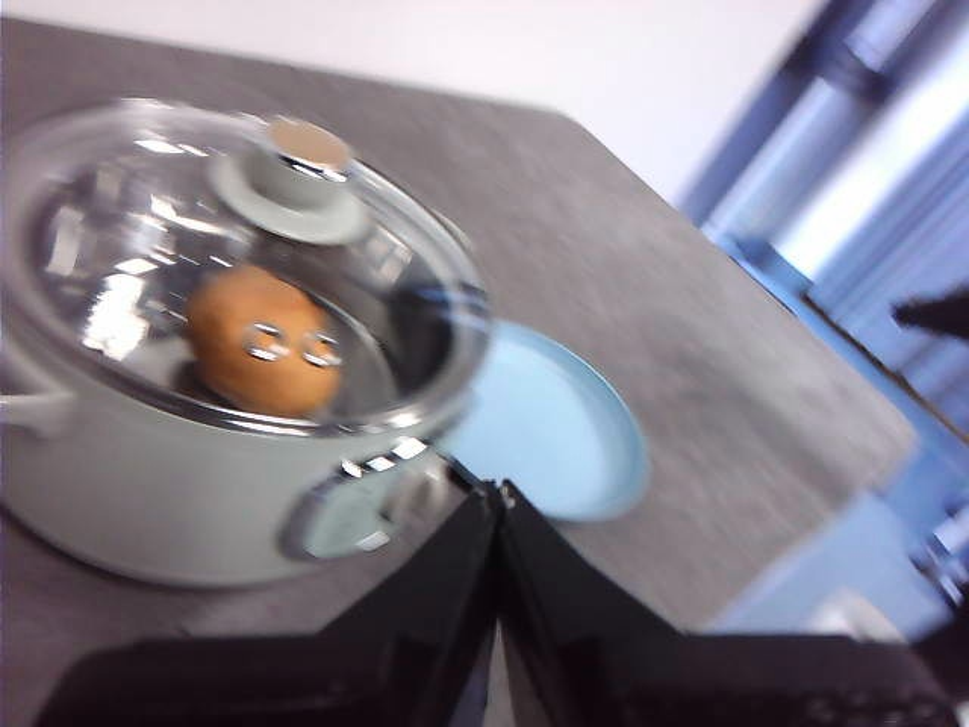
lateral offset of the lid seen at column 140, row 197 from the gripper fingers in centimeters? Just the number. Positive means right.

-19.0

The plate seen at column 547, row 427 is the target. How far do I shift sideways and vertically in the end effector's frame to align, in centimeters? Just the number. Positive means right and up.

[+4.1, -16.9]

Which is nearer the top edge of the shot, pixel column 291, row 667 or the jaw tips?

the jaw tips

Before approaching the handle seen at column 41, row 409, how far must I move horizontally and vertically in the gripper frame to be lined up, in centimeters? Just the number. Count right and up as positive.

[-16.2, -3.0]

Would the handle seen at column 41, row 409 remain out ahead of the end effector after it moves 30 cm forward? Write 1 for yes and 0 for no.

0

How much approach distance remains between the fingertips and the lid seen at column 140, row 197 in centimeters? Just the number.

26.1

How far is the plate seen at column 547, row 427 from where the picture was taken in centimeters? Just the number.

55.0

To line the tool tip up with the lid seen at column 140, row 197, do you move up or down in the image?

up

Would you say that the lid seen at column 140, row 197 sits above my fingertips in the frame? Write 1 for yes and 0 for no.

1

